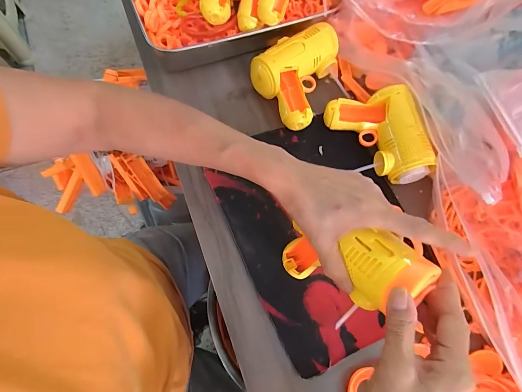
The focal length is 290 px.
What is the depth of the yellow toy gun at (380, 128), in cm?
39.4
